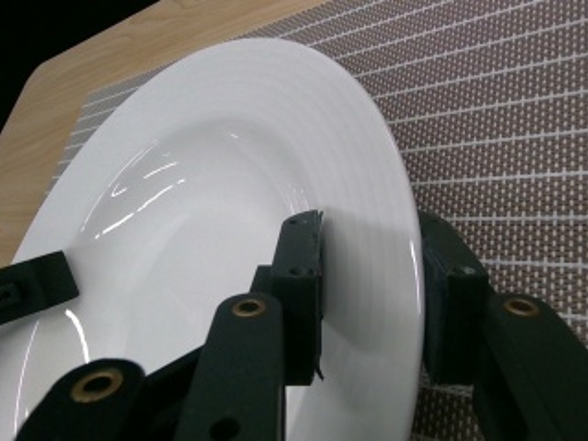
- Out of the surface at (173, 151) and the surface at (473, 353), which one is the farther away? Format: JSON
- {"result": "surface at (173, 151)"}
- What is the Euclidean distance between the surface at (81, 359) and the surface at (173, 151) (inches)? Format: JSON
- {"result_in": 4.0}
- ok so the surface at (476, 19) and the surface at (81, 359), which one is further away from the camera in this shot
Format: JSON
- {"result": "surface at (81, 359)"}
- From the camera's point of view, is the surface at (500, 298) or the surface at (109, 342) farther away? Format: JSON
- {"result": "surface at (109, 342)"}
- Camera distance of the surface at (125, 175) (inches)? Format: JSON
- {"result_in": 7.7}
